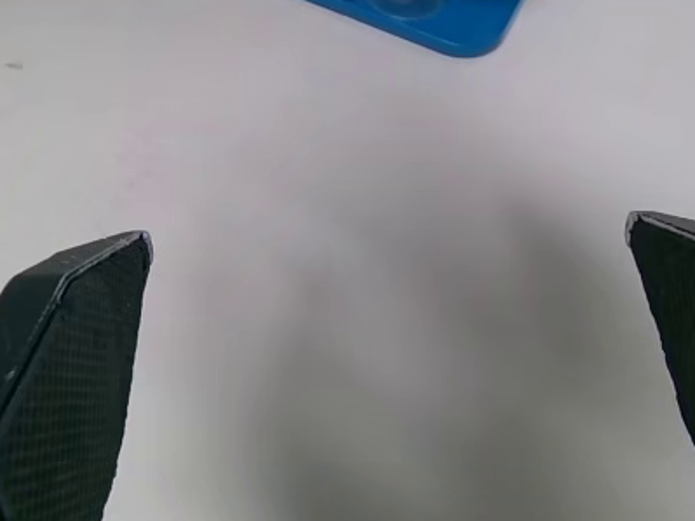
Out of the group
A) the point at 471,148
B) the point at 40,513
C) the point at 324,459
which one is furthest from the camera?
the point at 471,148

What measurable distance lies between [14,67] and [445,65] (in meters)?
0.138

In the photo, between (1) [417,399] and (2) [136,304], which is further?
(1) [417,399]

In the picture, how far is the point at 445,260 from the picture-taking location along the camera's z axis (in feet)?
0.595

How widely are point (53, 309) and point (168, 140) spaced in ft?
0.449

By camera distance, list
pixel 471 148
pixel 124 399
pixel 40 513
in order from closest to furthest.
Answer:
pixel 40 513 < pixel 124 399 < pixel 471 148

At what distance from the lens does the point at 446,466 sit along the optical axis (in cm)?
15.3

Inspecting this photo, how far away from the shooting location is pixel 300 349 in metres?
0.165

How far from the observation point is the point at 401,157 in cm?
20.1

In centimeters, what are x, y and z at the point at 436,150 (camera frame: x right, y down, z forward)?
(2.6, -3.3, 20.3)

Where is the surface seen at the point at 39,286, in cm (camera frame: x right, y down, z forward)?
(-3.3, 0.3, 7.2)

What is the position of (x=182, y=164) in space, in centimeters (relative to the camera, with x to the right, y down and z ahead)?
(-4.7, -2.7, 19.3)

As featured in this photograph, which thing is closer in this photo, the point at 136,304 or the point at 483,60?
the point at 136,304

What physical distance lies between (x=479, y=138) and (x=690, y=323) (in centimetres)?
12.7

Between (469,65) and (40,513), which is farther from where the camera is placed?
(469,65)

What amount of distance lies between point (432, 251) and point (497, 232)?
19mm

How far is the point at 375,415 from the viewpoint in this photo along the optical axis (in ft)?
0.521

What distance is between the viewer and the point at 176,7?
229 mm

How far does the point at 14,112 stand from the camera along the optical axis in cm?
19.9

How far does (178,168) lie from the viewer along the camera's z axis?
0.193 metres

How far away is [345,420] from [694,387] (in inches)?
3.33

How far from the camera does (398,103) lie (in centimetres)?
21.3

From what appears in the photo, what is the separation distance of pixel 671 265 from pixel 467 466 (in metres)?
0.076
